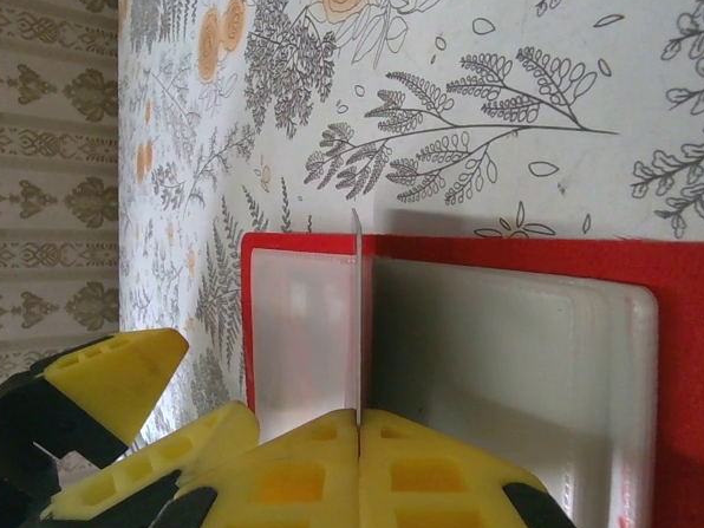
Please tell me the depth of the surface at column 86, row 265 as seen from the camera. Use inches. 24 inches
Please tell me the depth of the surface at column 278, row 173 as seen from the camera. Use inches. 8 inches
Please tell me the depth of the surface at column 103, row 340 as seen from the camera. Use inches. 9 inches
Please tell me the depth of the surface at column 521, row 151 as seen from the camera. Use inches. 4 inches
